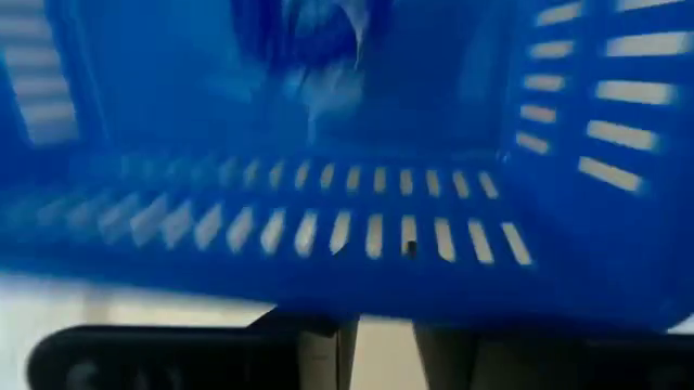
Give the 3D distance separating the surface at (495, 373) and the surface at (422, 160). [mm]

around 99 mm

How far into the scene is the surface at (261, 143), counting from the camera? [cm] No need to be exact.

around 14 cm

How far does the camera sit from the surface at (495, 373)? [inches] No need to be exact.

around 2 in

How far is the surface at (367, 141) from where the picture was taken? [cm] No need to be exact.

around 14 cm

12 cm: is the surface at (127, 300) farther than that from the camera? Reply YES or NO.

YES

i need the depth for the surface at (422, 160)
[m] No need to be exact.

around 0.14 m

